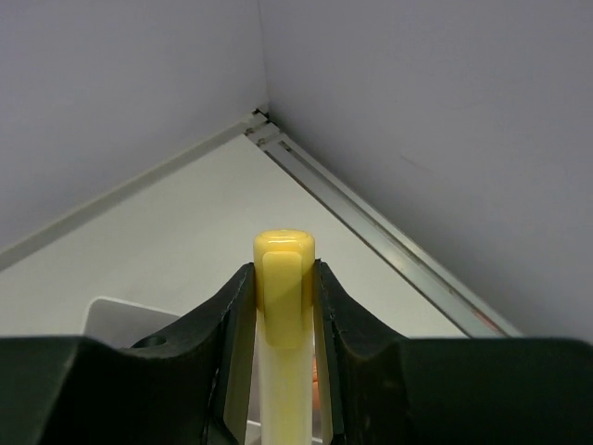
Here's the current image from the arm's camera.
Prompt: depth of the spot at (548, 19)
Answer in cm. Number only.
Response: 21.4

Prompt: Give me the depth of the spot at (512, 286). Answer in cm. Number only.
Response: 35.9

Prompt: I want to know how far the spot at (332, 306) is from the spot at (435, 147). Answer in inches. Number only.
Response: 11.2

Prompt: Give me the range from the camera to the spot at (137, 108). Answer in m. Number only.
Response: 0.423

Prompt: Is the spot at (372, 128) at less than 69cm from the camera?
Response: Yes

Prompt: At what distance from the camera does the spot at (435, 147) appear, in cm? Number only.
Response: 34.0

